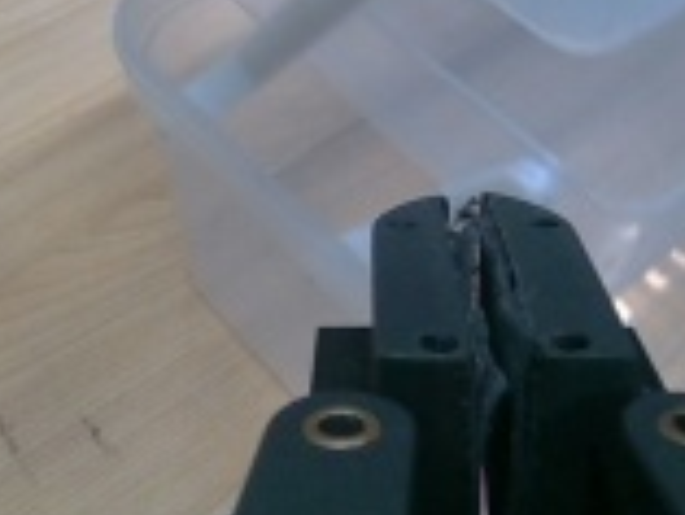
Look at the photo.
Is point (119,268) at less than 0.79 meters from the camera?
Yes
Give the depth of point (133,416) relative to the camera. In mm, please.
286 millimeters
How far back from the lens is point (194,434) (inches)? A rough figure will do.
11 inches
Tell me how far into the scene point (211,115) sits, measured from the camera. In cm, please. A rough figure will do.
22 centimeters
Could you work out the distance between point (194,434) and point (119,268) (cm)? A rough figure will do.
7 centimeters
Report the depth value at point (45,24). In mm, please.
385 millimeters
